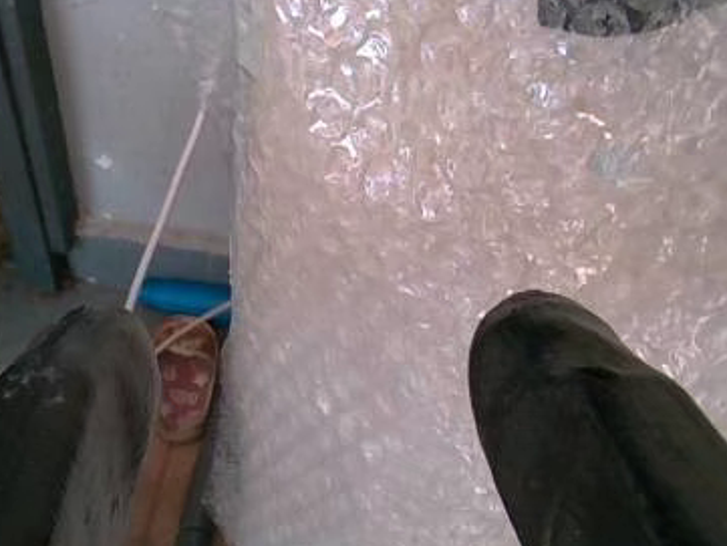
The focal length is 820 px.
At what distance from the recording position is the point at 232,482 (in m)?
0.310

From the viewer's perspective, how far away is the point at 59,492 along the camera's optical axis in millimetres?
62

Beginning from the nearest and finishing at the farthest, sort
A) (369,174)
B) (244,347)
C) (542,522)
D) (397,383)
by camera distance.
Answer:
(542,522) < (369,174) < (397,383) < (244,347)

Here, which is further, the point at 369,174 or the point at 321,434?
the point at 321,434

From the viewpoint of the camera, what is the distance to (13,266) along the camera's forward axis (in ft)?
3.207

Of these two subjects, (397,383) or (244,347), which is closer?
(397,383)

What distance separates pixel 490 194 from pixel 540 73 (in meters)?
0.027

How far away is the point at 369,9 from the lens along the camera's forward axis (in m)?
0.159

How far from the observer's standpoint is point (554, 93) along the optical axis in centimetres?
15.8

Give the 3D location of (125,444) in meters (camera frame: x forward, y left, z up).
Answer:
(0.090, 0.027, -0.020)

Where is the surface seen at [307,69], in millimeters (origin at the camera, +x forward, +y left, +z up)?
(171, 12, 43)

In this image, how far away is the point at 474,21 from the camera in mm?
155

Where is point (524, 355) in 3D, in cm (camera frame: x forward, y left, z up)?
(9.2, -1.7, -0.9)

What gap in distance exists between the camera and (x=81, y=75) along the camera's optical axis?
0.850 meters

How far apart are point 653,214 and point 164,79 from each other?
2.472ft

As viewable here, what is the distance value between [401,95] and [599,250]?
0.169ft

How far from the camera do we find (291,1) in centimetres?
16.4

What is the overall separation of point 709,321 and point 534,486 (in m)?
0.102

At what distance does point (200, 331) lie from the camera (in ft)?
3.046

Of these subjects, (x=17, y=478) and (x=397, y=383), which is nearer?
(x=17, y=478)

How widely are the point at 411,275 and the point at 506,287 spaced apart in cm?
2.1

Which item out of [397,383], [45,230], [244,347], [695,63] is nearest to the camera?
[695,63]
